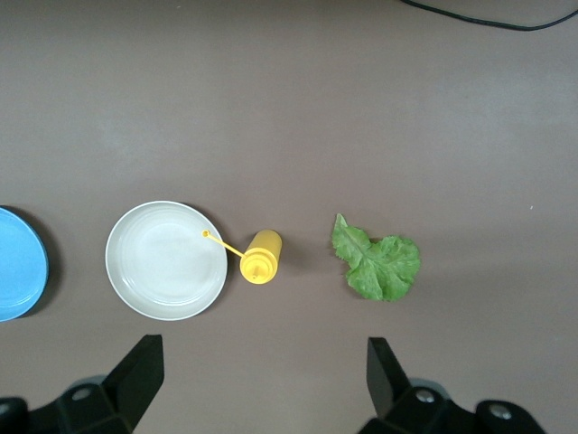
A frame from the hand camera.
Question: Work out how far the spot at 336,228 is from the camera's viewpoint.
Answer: 57.1 cm.

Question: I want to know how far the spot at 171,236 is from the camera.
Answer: 57.5 cm.

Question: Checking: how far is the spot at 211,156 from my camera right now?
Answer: 56.1 cm.

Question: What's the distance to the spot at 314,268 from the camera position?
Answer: 58.4 cm.

